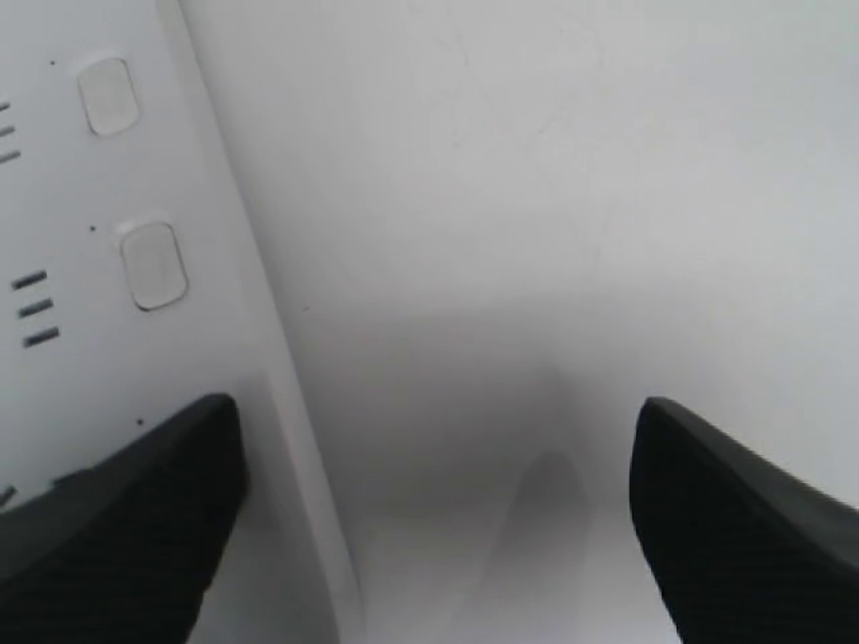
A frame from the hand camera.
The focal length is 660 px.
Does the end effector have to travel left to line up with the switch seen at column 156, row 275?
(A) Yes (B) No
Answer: A
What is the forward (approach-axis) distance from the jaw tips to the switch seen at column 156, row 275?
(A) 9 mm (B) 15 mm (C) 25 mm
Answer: C
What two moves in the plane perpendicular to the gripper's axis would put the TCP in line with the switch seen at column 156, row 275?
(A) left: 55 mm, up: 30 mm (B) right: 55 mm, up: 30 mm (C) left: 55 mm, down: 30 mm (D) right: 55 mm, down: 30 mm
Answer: A
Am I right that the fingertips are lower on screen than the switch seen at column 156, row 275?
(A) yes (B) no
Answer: A
